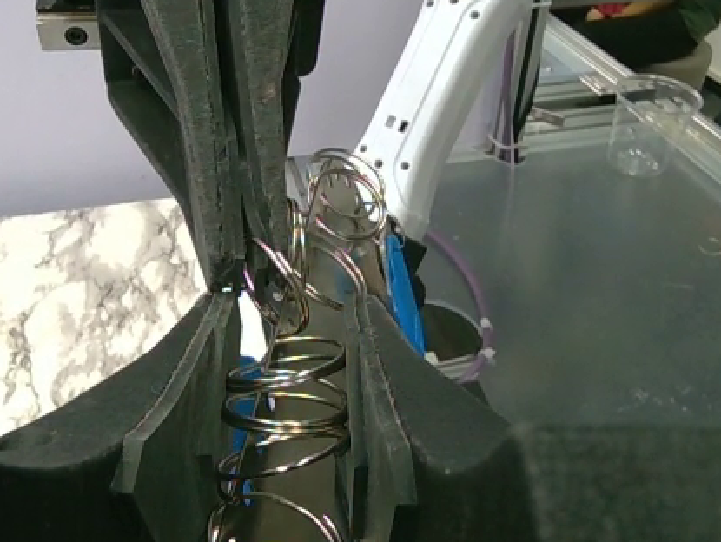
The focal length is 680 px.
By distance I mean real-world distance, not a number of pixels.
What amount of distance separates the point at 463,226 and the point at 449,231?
0.019m

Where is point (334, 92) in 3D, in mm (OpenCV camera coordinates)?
(-29, -197, 741)

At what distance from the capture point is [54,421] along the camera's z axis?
8.0 cm

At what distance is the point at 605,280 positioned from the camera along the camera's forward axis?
0.653 m

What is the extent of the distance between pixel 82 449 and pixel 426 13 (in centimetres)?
43.6

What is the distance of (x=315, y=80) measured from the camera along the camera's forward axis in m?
0.725

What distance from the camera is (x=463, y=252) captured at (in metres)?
0.676

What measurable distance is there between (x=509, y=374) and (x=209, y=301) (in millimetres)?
458

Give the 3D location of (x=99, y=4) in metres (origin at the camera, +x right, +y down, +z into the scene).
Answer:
(-0.064, -0.065, 0.159)

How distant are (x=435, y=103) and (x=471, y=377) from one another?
22.7 centimetres

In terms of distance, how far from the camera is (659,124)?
0.769m

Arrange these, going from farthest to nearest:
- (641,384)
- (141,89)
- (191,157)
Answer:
(641,384), (141,89), (191,157)

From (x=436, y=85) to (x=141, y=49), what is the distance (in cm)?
31.5

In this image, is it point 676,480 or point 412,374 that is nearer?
point 676,480

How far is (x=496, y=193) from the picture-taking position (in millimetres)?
754

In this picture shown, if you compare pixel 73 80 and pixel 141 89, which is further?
pixel 73 80

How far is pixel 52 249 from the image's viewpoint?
0.657 meters

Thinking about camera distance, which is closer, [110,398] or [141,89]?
[110,398]

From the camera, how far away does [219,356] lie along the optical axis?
11.2 cm

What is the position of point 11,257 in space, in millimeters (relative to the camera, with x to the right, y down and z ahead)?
(-340, -12, 643)

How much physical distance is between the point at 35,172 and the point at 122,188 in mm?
91

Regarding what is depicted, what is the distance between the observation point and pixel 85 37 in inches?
7.06

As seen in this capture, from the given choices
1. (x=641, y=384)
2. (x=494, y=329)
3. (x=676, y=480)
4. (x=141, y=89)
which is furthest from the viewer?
(x=494, y=329)
